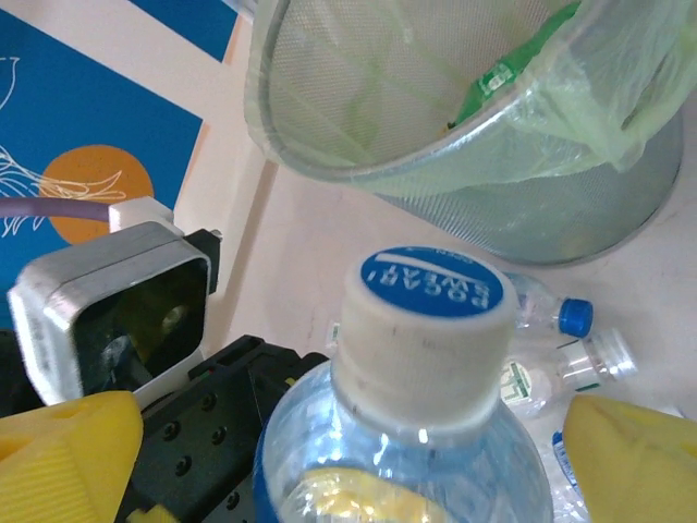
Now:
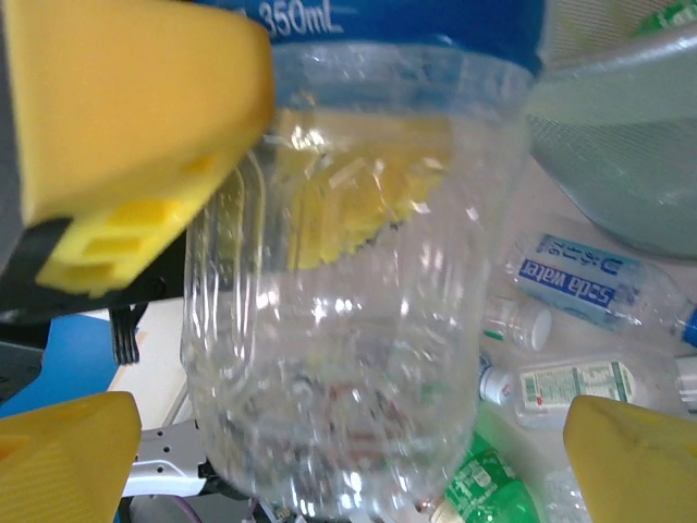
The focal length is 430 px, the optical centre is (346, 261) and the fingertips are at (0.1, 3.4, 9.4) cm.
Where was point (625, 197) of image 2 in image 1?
[481, 231]
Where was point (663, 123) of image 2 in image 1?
[470, 188]
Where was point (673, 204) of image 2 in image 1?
[516, 231]
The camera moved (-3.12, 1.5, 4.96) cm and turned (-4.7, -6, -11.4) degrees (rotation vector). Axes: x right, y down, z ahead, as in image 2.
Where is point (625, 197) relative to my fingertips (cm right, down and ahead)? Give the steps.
In image 1: (481, 231)
Lens distortion: small
With the camera's turn undone = (481, 231) rotated by (4.7, 6, 11.4) degrees = (540, 227)
Parallax in x = 540 - 625 = -85 px
Pixels from centre = 540 - 346 = 194 px
Depth = (focal length * move right - pixels from centre * move ahead) / parallax = (430 * (-3.12) - 194 * 4.96) / (-85) = (-1341.6 - 962.24) / (-85) = -2303.84 / (-85) = 27.1 cm
Right of the camera ≈ 17.8 cm
Down from the camera ≈ -4.1 cm
Offset = (right, down, depth) - fingertips = (17.8, -4.1, 27.1) - (0.1, 3.4, 9.4) = (17.7, -7.5, 17.7) cm
Between the fingers? no
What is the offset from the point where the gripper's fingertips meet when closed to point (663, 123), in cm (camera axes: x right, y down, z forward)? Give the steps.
In image 1: (470, 188)
Lens distortion: small
With the camera's turn undone = (470, 188) rotated by (4.7, 6, 11.4) degrees = (539, 180)
Parallax in x = 539 - 663 = -124 px
Pixels from centre = 539 - 346 = 193 px
Depth = (focal length * move right - pixels from centre * move ahead) / parallax = (430 * (-3.12) - 193 * 4.96) / (-124) = (-1341.6 - 957.28) / (-124) = -2298.88 / (-124) = 18.5 cm
Right of the camera ≈ 13.9 cm
Down from the camera ≈ -6.0 cm
Offset = (right, down, depth) - fingertips = (13.9, -6.0, 18.5) - (0.1, 3.4, 9.4) = (13.8, -9.4, 9.1) cm
Between the fingers? no
